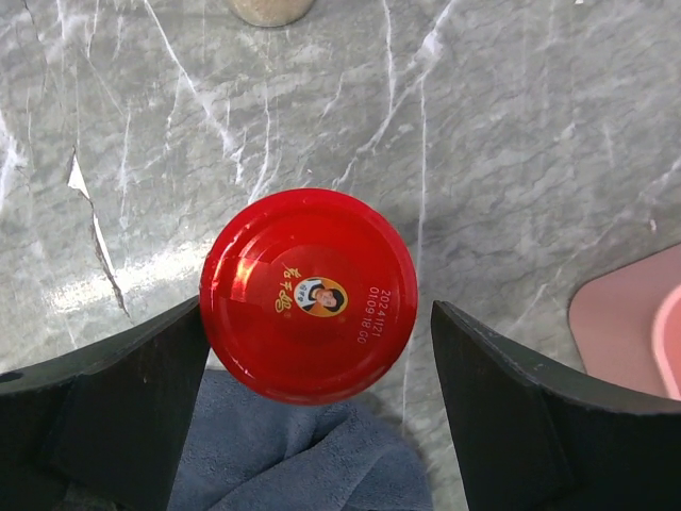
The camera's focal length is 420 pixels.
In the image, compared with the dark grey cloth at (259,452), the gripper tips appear higher.
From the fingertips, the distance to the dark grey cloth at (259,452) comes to 14.7 cm.
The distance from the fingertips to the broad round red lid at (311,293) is 2.6 cm.
